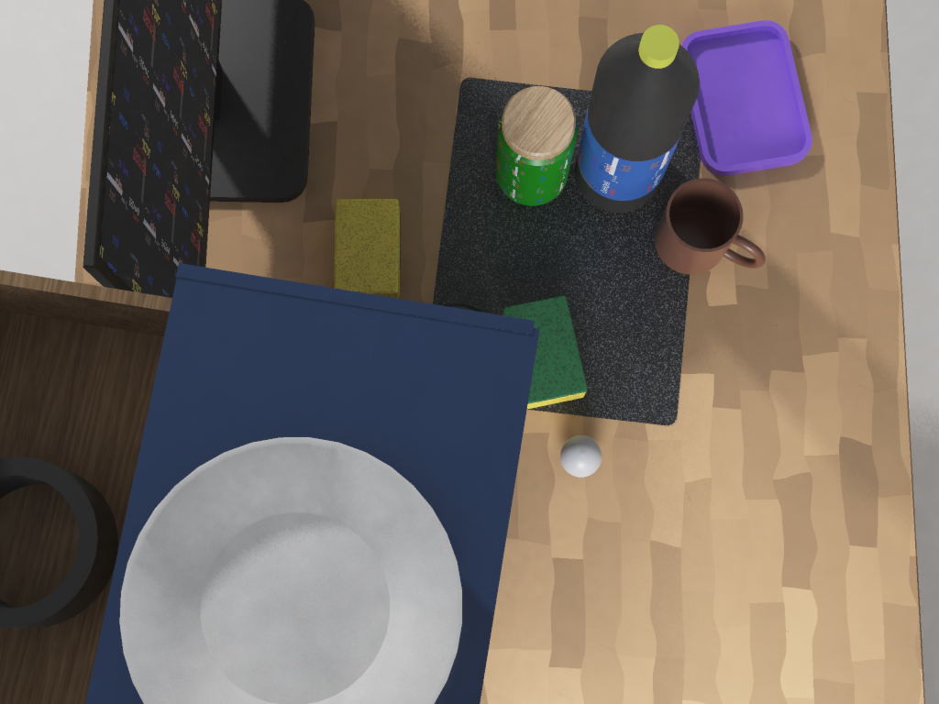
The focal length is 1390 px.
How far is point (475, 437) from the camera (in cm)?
74.2
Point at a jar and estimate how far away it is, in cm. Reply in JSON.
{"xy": [535, 145], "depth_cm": 124.9}
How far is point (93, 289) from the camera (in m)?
0.79
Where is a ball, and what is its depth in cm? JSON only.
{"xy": [580, 456], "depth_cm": 130.2}
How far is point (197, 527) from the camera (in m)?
0.72
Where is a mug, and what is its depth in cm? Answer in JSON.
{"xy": [703, 226], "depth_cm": 138.3}
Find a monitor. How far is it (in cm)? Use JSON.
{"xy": [174, 127], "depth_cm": 114.6}
